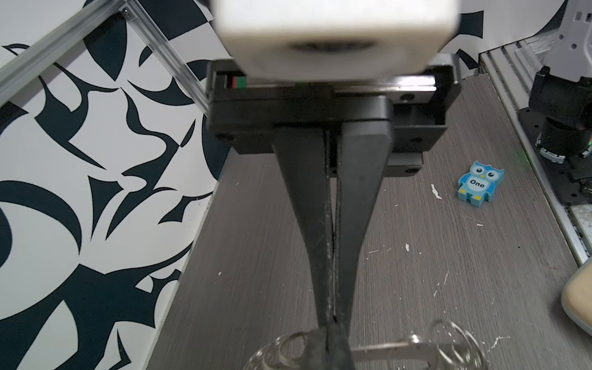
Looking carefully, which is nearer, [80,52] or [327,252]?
[327,252]

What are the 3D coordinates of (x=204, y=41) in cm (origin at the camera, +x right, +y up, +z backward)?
(-22.4, 33.5, -72.4)

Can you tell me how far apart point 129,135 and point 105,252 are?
235 mm

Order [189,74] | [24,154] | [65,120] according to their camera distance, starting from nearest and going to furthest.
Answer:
[24,154], [65,120], [189,74]

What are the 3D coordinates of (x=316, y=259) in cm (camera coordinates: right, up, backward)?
(0.8, -2.6, -10.3)

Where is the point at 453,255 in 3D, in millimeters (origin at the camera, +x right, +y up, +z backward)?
(241, -101, -394)

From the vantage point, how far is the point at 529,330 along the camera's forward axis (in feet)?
0.997

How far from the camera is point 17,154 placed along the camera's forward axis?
19.00 inches

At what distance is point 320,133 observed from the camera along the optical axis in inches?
3.96

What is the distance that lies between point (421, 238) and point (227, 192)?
0.506 metres

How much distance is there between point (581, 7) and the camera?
266 millimetres

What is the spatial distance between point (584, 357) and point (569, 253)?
118 millimetres

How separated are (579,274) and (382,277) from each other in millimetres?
239

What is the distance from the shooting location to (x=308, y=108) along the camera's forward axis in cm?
10.1

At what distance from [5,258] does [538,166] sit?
0.826 meters

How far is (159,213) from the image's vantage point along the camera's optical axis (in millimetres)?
671

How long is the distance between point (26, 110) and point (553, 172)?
0.842 metres

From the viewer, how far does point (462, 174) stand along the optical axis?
465 millimetres

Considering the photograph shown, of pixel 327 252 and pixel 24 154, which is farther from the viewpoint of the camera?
pixel 24 154

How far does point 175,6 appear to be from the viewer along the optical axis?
67.3 centimetres

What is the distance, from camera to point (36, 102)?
51.4 centimetres

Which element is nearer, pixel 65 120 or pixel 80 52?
pixel 65 120

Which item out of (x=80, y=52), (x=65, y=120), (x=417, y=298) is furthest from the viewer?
(x=80, y=52)
